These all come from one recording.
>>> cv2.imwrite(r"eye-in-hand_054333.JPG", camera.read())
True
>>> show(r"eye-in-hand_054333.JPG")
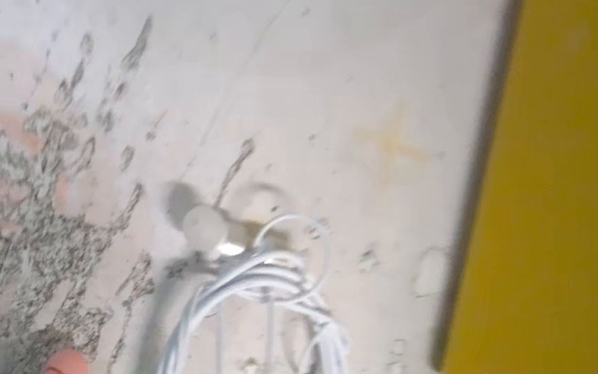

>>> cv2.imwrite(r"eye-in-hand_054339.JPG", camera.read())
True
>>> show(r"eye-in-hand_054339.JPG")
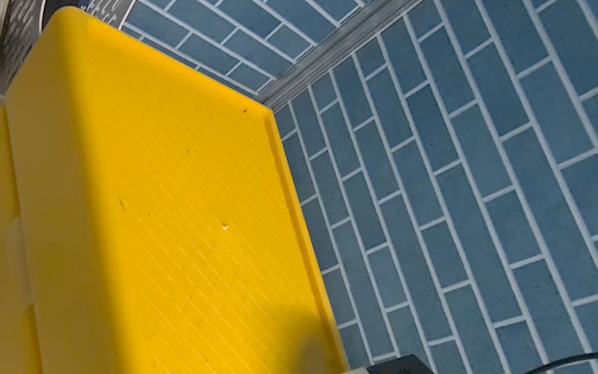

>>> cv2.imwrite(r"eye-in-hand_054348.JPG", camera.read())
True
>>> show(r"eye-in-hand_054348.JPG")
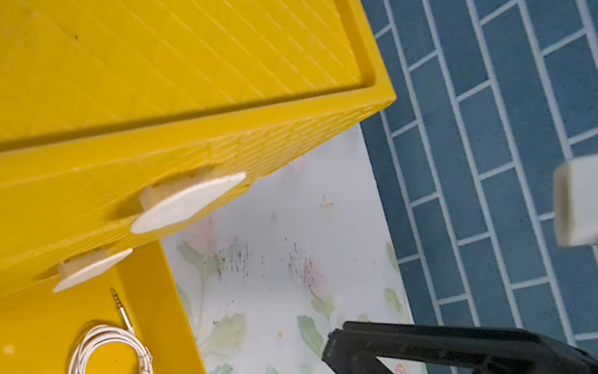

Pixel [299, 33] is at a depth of 17.7 cm.
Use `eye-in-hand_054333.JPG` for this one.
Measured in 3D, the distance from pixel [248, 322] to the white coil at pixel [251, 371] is 1.6 cm.
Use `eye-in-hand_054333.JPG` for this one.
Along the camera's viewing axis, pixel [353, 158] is 18.7 cm out.
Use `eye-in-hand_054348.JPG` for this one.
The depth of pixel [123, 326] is 31.7 cm.
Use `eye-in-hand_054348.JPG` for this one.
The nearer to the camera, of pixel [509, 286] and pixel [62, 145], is pixel [62, 145].
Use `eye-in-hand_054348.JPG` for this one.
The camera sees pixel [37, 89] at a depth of 9.1 cm.
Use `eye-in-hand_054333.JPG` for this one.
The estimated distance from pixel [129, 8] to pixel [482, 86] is 14.3 cm.
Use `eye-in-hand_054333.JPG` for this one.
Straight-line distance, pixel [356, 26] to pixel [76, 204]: 11.6 cm.
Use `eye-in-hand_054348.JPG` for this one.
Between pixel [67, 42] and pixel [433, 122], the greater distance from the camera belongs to pixel [433, 122].
